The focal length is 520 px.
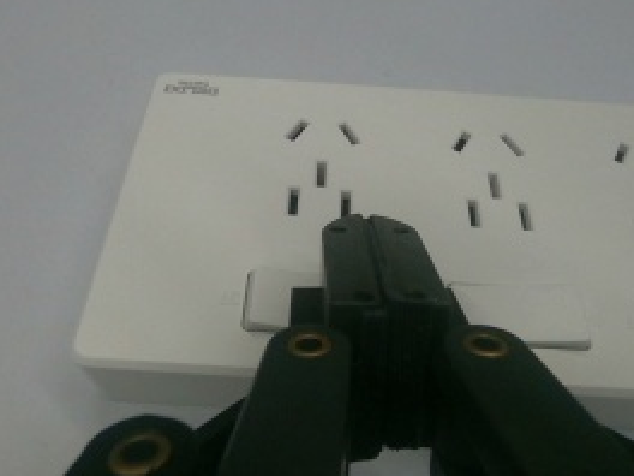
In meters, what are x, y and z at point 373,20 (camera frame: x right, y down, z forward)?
(0.023, -0.088, 0.210)

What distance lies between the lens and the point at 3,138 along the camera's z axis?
6.42 inches

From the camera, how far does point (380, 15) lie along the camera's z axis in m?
0.212

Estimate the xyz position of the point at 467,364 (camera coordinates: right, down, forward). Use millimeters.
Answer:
(19, 16, 68)

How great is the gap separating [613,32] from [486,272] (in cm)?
15.9

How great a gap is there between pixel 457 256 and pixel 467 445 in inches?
2.43

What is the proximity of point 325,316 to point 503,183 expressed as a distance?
0.076 metres

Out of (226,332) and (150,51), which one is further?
(150,51)

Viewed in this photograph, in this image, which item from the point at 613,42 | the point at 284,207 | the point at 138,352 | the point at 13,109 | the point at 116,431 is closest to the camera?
the point at 116,431

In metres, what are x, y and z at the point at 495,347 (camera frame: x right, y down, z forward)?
(0.025, 0.015, 0.073)

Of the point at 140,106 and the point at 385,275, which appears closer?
the point at 385,275

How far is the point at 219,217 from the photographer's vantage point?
123mm

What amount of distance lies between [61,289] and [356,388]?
0.095 metres

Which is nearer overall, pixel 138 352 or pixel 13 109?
pixel 138 352

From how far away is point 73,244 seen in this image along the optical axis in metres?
0.145

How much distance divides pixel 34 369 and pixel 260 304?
0.061 m

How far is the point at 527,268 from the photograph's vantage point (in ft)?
0.399

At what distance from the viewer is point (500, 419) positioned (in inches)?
2.30

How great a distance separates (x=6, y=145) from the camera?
0.162 m

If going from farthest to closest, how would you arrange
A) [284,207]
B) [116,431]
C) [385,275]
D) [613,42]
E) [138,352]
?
[613,42] > [284,207] > [138,352] > [385,275] > [116,431]

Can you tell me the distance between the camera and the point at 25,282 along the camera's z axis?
13.8 cm

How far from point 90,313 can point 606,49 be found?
214mm

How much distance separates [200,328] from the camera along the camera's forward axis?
10.8cm
